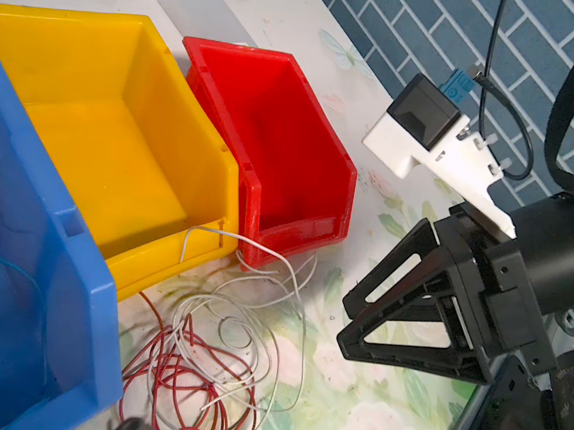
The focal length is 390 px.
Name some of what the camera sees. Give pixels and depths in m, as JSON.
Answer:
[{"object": "blue bin", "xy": [67, 248], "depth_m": 0.173}]

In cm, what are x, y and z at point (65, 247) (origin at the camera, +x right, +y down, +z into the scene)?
(-9.0, 1.2, 17.3)

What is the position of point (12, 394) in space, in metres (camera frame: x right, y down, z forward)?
(-0.146, 0.090, 0.231)

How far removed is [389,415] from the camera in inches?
13.62

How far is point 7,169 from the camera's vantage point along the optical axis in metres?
0.197

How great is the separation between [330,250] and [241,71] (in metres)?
0.185

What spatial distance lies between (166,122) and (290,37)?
0.312 m

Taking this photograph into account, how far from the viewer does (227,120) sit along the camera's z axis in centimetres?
29.9

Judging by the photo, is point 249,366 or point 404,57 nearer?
point 249,366

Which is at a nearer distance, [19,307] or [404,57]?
[19,307]

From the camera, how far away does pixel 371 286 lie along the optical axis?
25.1 cm

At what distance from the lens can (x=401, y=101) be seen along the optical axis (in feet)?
0.610

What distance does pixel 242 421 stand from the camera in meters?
0.282

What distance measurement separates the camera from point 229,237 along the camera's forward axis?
0.303 meters

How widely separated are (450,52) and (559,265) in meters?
0.511

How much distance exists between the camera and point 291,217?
0.392 m

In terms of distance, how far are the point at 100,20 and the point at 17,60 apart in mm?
58

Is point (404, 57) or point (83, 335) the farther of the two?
point (404, 57)
